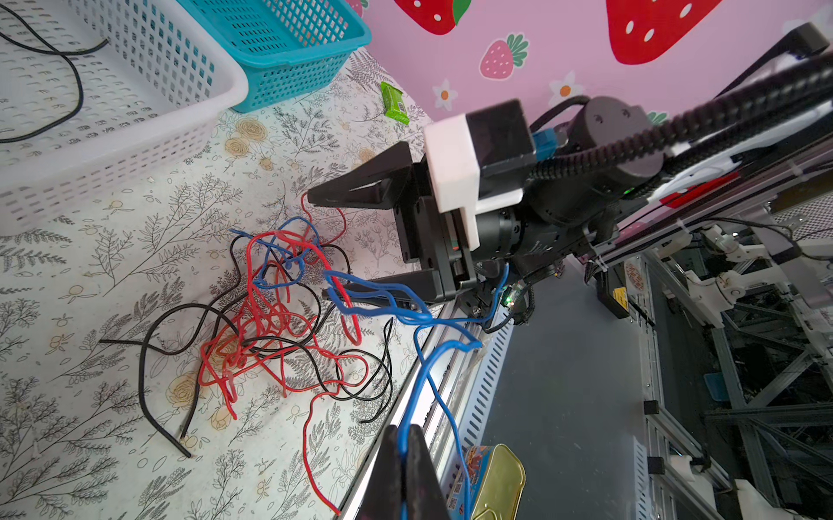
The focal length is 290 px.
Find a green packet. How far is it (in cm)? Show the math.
Pixel: (391, 94)
Opposite edges: (388, 83), (398, 121)
Apparent size = sqrt((398 - 388)^2 + (121 - 83)^2) = 39 px
True size ≈ 7.7 cm
Depth = focal length * true size / apparent size = 290 * 7.7 / 39 = 57.3 cm
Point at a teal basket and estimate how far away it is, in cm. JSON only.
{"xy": [270, 37], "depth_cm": 48.9}
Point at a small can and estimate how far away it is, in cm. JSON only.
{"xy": [496, 468], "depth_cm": 34.0}
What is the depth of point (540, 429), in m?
0.45
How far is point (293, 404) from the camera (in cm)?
29.9
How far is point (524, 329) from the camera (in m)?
0.52
